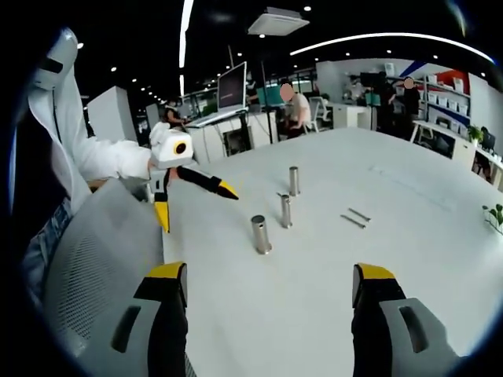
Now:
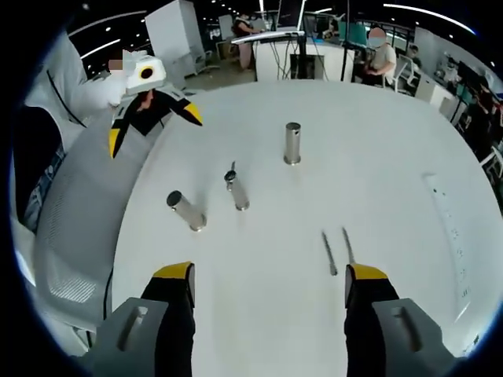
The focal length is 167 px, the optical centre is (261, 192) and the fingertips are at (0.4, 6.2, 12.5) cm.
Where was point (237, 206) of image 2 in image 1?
[284, 225]
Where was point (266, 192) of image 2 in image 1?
[296, 213]
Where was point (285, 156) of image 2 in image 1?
[290, 191]
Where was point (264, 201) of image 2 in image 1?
[299, 218]
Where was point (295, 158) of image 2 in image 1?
[297, 191]
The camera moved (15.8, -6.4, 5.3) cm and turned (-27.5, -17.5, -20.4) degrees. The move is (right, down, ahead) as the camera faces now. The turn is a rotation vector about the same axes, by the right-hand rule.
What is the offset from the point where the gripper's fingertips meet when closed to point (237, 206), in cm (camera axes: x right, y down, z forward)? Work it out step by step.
Match in image 1: (284, 225)
Lens distortion: small
Corrected for the turn = (284, 225) rotated by (27.5, 17.5, 20.4) degrees = (341, 160)
Parallax in x = 341 - 237 = 104 px
Pixels from centre = 341 - 261 = 80 px
Depth = (focal length * move right - pixels from centre * move ahead) / parallax = (167 * 15.8 - 80 * 5.3) / 104 = (2638.6 - 424) / 104 = 2214.6 / 104 = 21.3 cm
Right of the camera = (x - centre x) * depth / focal length = (237 - 261) * 21.3 / 167 = -3.1 cm
Down from the camera = (y - centre y) * depth / focal length = (206 - 192) * 21.3 / 167 = 1.8 cm
Offset = (right, down, depth) - fingertips = (-3.1, 1.8, 21.3) - (0.4, 6.2, 12.5) = (-3.5, -4.4, 8.8) cm
Would the fingertips close on that exact spot? no
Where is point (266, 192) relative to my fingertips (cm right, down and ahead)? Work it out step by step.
Match in image 1: (296, 213)
Lens distortion: small
Corrected for the turn = (296, 213) rotated by (27.5, 17.5, 20.4) degrees = (361, 153)
Parallax in x = 361 - 266 = 95 px
Pixels from centre = 361 - 261 = 100 px
Depth = (focal length * move right - pixels from centre * move ahead) / parallax = (167 * 15.8 - 100 * 5.3) / 95 = (2638.6 - 530) / 95 = 2108.6 / 95 = 22.2 cm
Right of the camera: about 0.8 cm
Down from the camera: about -0.1 cm
Offset = (right, down, depth) - fingertips = (0.8, -0.1, 22.2) - (0.4, 6.2, 12.5) = (0.4, -6.3, 9.7) cm
Would the fingertips close on that exact spot? no
